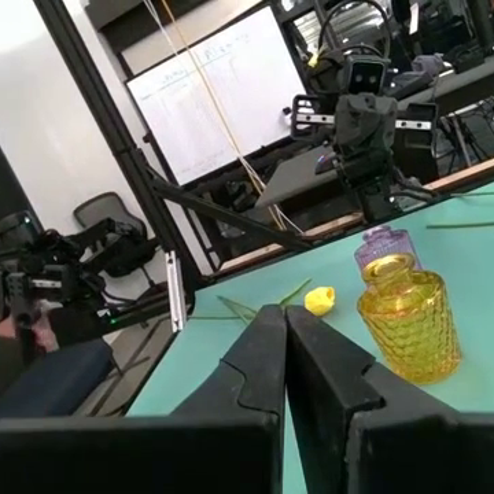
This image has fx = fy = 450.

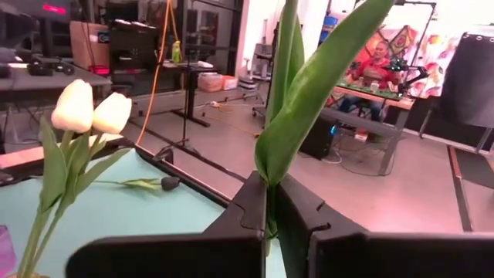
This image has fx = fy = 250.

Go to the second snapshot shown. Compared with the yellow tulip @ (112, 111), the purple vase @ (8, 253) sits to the left in the photo.
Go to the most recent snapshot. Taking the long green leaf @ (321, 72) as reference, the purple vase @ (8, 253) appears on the left side in the photo.
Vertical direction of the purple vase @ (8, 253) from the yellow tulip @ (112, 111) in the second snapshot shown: down
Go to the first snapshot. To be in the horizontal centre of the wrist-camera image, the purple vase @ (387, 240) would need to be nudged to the left.
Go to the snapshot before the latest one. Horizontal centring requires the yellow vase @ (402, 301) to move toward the left.
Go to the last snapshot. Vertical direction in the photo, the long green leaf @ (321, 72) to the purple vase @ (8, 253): down.
